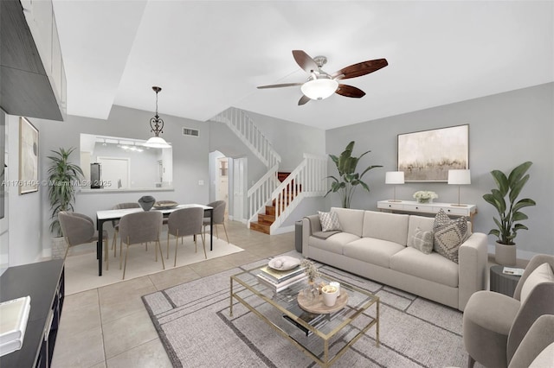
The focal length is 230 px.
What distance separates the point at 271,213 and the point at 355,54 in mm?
3985

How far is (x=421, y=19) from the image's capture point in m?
2.10

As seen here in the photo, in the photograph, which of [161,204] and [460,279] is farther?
[161,204]

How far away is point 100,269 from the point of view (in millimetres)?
2902

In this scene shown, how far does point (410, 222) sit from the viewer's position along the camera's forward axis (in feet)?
9.37

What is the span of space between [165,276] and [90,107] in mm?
2824

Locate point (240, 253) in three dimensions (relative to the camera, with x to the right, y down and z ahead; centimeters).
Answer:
(-61, 115, 379)

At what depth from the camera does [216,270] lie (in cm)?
307

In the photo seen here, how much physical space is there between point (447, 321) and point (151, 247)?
4.28 m

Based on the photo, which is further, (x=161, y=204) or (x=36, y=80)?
(x=161, y=204)

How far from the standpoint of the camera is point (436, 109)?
4.49 m

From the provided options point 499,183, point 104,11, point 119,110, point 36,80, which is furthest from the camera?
point 119,110

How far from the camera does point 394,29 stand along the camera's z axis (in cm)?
223

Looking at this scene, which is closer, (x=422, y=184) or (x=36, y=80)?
(x=36, y=80)

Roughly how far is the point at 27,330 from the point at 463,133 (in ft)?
18.7

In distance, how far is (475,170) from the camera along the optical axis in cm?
406

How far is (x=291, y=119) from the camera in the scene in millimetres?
5629

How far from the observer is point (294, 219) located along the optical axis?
5.51m

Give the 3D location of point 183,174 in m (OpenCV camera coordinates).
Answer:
(-2.04, -0.20, 4.95)

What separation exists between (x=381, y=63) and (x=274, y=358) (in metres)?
2.61

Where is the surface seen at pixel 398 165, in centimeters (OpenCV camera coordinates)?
(265, -41, 498)

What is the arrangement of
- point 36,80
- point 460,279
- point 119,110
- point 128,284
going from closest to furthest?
point 36,80
point 460,279
point 128,284
point 119,110

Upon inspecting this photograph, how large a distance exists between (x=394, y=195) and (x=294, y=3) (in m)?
4.41
